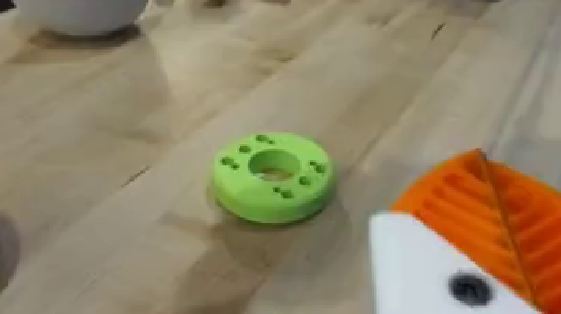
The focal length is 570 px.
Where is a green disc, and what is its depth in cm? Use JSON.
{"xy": [272, 167], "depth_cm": 44.0}
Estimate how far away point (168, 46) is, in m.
0.598
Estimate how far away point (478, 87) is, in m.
0.585
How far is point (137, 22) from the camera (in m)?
0.637
